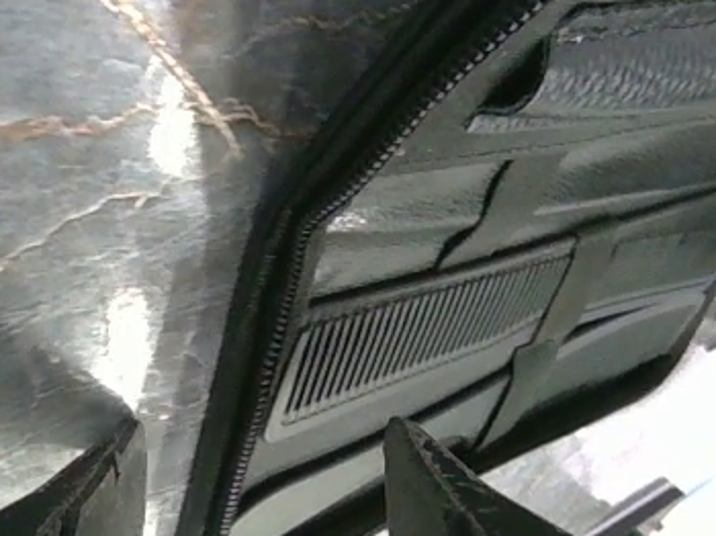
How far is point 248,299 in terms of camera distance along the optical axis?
13.3cm

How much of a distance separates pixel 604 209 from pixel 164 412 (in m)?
0.12

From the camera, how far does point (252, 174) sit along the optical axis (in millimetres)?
126

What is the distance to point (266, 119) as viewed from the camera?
0.399ft

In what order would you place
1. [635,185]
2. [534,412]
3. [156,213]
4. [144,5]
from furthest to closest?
[534,412] → [635,185] → [156,213] → [144,5]

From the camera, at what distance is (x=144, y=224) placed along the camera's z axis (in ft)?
0.38

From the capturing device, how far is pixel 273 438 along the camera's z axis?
15.9 centimetres

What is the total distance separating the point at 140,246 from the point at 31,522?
0.04 meters

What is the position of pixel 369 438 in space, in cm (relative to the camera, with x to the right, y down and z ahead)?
(0.3, 4.2, 19.3)

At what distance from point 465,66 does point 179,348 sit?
68 mm

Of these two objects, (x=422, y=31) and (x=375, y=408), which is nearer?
(x=422, y=31)

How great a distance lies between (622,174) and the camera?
19.5cm

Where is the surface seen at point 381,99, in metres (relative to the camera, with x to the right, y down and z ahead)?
(0.003, -0.022, 0.109)

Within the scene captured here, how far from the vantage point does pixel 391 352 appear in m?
0.17

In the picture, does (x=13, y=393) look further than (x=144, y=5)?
Yes

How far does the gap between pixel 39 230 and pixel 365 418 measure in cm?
9.9

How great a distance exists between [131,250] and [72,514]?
41 millimetres

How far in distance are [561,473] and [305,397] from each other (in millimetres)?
258

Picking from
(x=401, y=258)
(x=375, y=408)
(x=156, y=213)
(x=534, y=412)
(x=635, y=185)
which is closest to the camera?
(x=156, y=213)

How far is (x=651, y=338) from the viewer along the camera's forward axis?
0.29 meters

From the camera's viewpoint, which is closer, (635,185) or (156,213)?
(156,213)

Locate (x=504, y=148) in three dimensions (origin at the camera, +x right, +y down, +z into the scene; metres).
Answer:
(0.025, -0.021, 0.145)

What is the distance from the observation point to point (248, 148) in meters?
0.12
